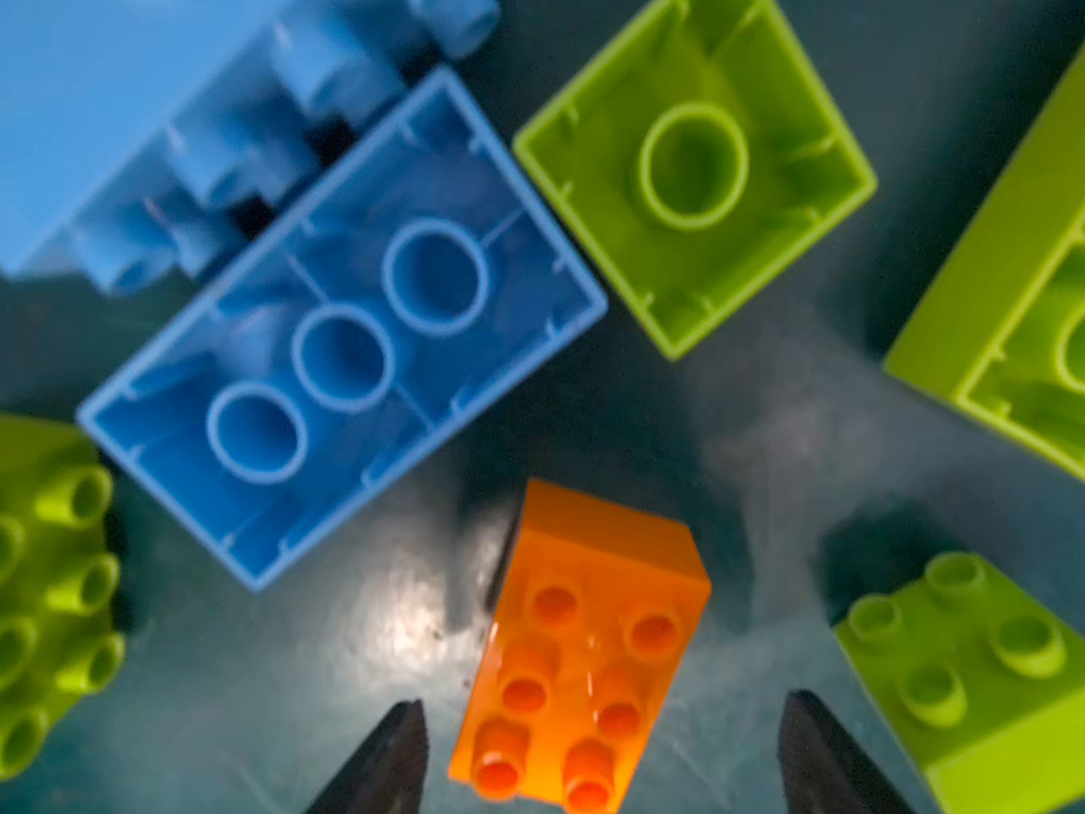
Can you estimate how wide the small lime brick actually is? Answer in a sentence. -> Edge to edge, the small lime brick spans 1.2 inches.
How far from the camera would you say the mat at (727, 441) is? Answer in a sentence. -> In this image, the depth of the mat is roughly 4.0 inches.
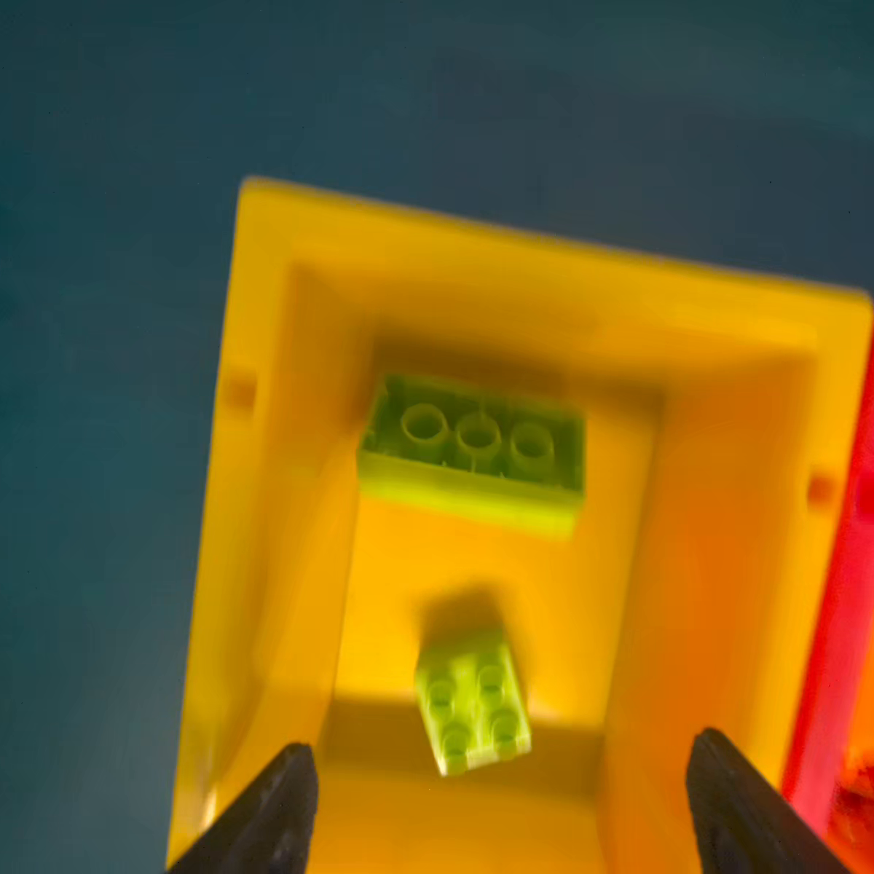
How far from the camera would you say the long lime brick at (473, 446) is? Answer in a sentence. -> In this image, the depth of the long lime brick at (473, 446) is roughly 5.3 inches.
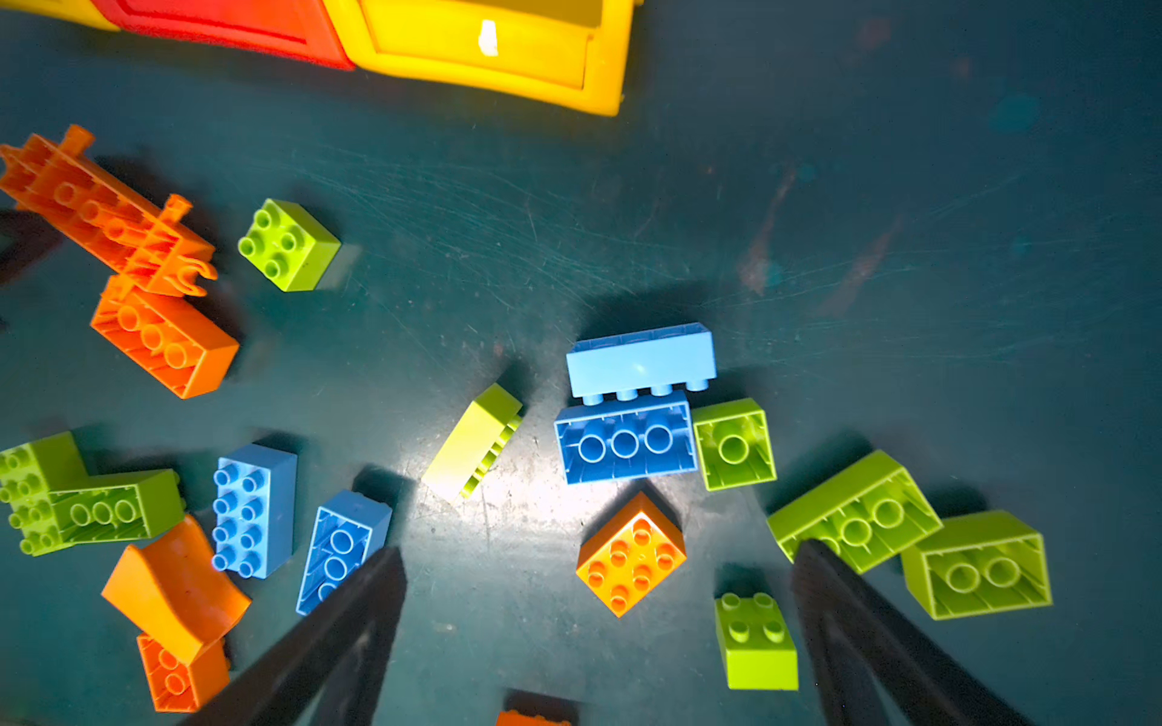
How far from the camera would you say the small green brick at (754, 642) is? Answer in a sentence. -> In this image, the depth of the small green brick at (754, 642) is roughly 7.6 inches.
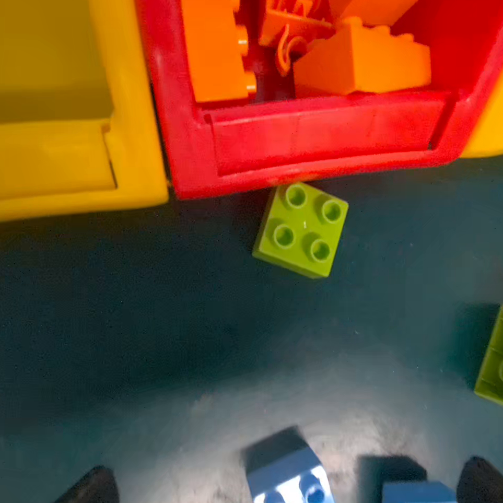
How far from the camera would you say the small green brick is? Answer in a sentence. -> In this image, the depth of the small green brick is roughly 5.8 inches.
